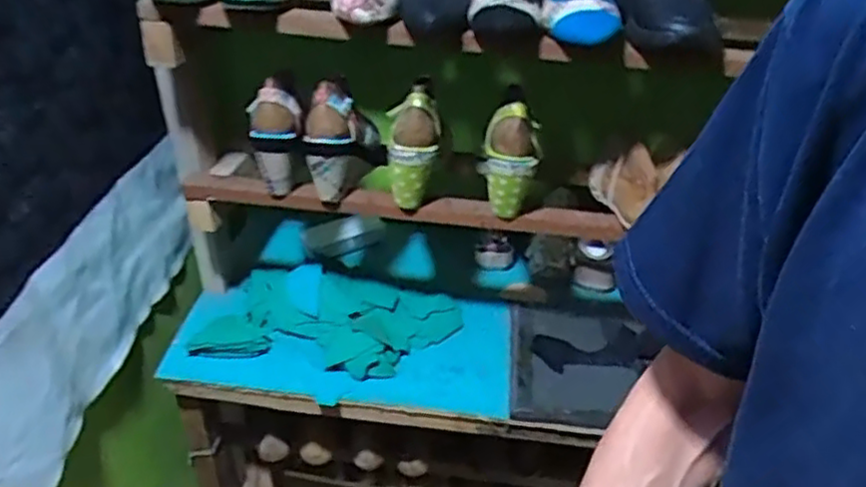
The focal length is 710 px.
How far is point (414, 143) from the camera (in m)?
0.893
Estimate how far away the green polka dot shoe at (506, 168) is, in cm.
92.5
